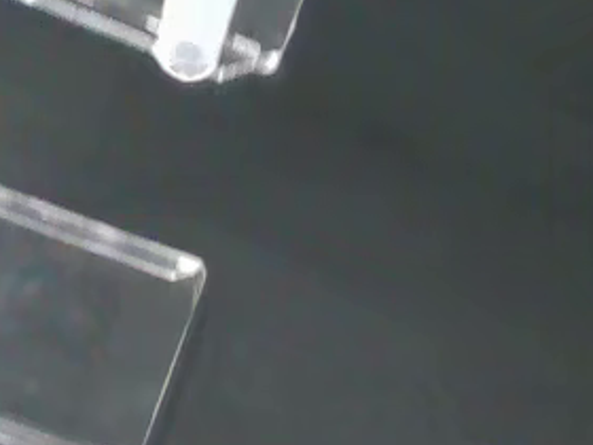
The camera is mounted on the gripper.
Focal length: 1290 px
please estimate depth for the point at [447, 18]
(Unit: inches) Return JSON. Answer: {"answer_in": 25.8}
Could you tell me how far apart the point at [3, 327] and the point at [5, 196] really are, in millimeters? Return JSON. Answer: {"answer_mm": 60}
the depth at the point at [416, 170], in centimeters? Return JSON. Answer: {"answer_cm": 58.0}
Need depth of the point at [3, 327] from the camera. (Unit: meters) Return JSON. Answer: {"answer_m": 0.469}
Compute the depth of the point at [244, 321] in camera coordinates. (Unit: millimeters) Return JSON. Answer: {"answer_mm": 501}
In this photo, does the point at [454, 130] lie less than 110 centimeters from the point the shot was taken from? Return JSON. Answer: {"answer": true}
